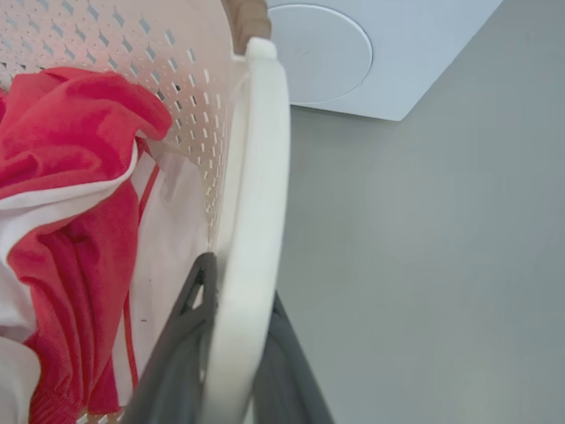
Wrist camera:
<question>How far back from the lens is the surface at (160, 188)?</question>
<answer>17.4 cm</answer>
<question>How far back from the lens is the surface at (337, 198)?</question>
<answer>23.9 cm</answer>
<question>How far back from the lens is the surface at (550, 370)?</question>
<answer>23.7 cm</answer>
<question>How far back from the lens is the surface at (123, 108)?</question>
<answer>13.4 cm</answer>
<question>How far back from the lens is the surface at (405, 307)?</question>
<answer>23.4 cm</answer>
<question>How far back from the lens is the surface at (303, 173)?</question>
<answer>23.8 cm</answer>
